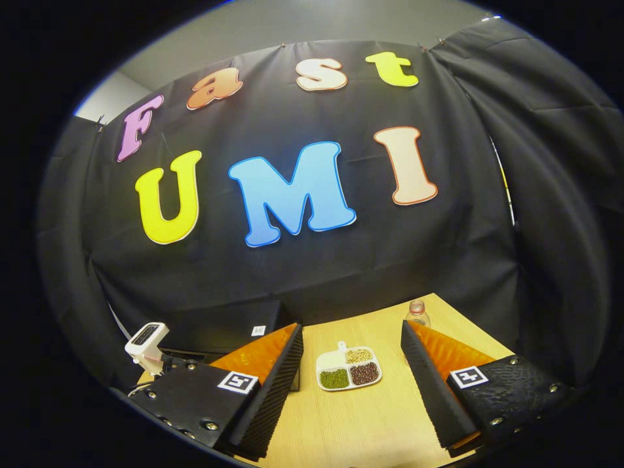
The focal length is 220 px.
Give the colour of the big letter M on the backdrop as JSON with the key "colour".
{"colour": "blue"}

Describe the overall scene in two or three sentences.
A two-fingered gripper reaches over a light wooden table holding a divided white dish of beans or grains and a clear bottle. Behind the table hangs a black cloth backdrop decorated with large colourful letters spelling "Fast UMI". The view is a round, fisheye-style image with dark edges.

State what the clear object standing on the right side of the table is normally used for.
It is a bottle, normally used for holding liquids such as drinking water.

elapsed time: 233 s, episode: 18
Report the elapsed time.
233 s

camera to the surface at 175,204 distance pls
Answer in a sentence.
It's 58.3 centimetres away.

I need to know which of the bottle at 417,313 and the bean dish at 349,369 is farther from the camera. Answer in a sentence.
The bean dish is farther.

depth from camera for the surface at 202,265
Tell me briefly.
62.1 centimetres or so.

